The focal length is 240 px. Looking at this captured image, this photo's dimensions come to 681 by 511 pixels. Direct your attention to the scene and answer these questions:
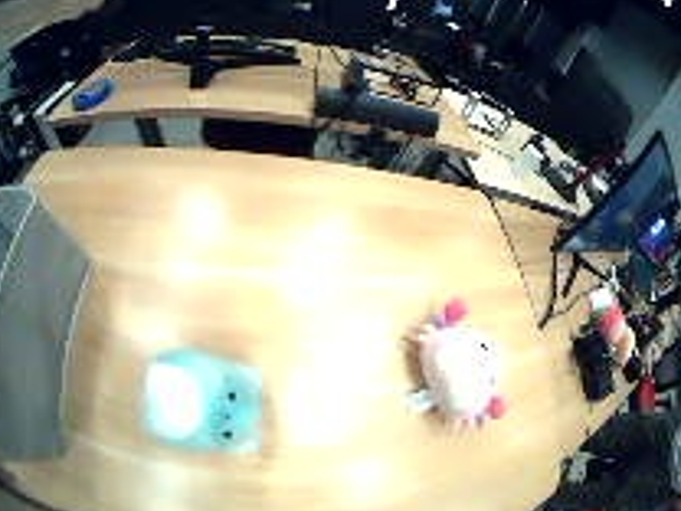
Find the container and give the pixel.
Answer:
(8, 312)

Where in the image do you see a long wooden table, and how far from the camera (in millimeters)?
(329, 253), 398 millimeters

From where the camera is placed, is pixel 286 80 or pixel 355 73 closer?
pixel 355 73

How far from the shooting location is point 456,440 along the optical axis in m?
0.29

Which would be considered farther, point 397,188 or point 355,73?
point 397,188

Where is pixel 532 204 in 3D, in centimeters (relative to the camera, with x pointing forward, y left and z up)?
(74.2, -70.1, 16.9)

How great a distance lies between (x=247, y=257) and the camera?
36.1cm

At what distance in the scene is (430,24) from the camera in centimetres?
166.8

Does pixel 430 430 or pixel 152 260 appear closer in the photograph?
pixel 430 430

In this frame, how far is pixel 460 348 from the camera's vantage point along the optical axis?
11.27 inches

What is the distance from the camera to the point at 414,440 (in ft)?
0.93

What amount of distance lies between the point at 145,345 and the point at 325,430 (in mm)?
257

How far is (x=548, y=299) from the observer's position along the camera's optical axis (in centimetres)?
50.9

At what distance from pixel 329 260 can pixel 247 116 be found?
349 mm

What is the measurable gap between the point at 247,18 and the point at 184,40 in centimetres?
37.7

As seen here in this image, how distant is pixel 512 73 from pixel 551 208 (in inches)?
92.53

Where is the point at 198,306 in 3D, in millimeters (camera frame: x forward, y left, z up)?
(308, 195, -73)

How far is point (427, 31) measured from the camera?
1.72 m

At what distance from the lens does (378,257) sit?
416mm
